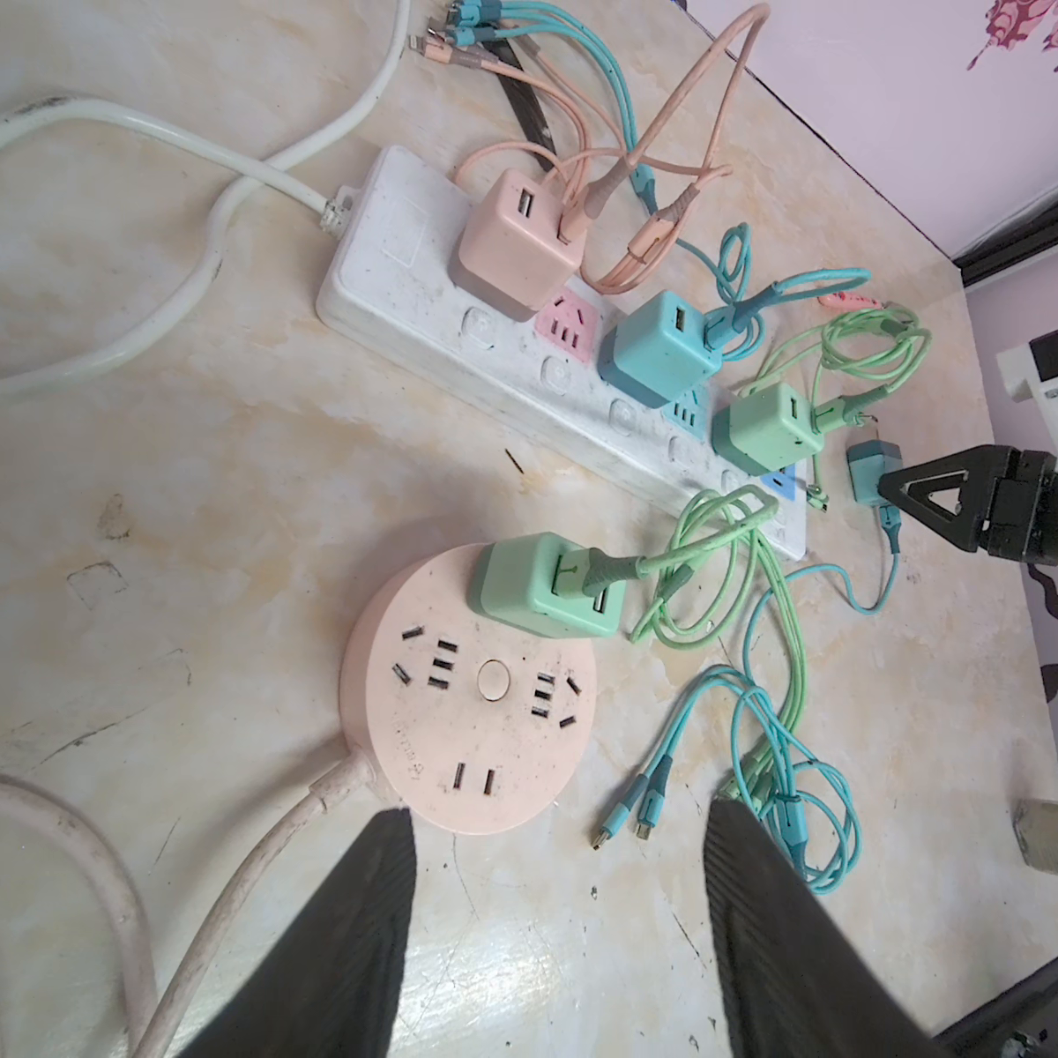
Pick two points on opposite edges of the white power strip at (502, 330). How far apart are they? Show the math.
True span: about 23.0 cm
Edge pixels: (346, 223), (733, 488)
Span in pixels = sqrt((733 - 346)^2 + (488 - 223)^2) = 469 px
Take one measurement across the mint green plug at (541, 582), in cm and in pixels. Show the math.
True span: about 5.5 cm
Edge pixels: (478, 561), (621, 609)
Span in pixels = sqrt((621 - 478)^2 + (609 - 561)^2) = 151 px
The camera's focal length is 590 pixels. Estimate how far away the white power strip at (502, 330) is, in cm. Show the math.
Depth = focal length * true span / span in pixels = 590 * 23.0 / 469 = 28.9 cm
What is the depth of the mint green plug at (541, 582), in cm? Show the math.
Depth = focal length * true span / span in pixels = 590 * 5.5 / 151 = 21.5 cm
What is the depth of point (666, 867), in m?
0.293
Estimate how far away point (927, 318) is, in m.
0.668
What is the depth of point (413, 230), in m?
0.247
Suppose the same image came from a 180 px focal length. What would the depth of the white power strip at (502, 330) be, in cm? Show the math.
Depth = focal length * true span / span in pixels = 180 * 23.0 / 469 = 8.8 cm
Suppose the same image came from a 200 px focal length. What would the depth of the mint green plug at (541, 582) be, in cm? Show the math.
Depth = focal length * true span / span in pixels = 200 * 5.5 / 151 = 7.3 cm
